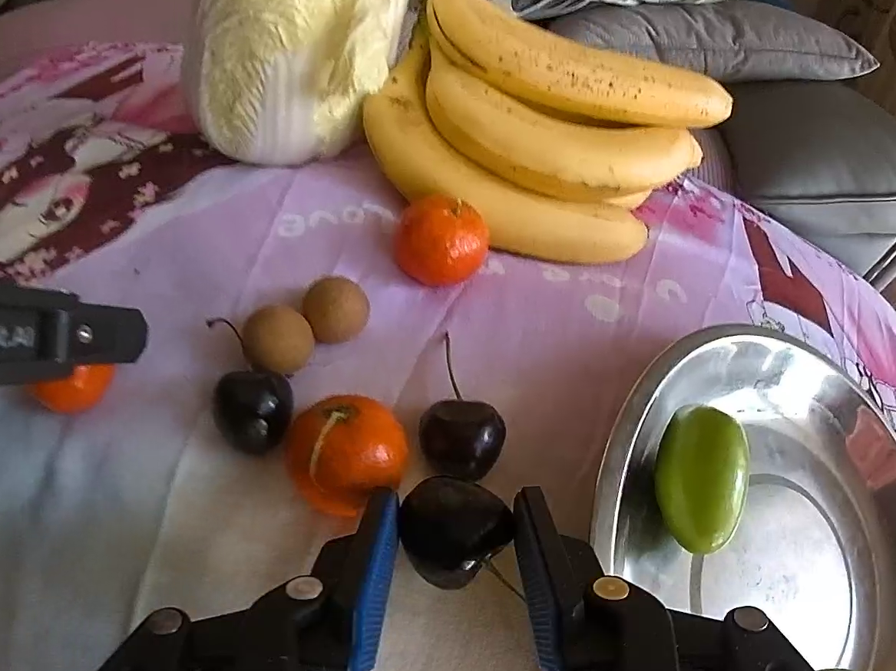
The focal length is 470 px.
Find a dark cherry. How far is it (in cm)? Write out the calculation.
Pixel: (452, 525)
Endpoints: (413, 488), (484, 562)
Apparent size = √((484 - 413)² + (562 - 488)²) = 103 px
Physical size ≈ 2.7 cm
Distance = focal length × physical size / apparent size = 470 × 2.7 / 103 = 12.3 cm
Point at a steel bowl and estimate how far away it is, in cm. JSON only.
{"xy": [832, 546], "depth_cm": 16.8}
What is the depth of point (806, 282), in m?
0.298
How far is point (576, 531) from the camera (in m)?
0.151
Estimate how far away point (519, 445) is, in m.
0.166
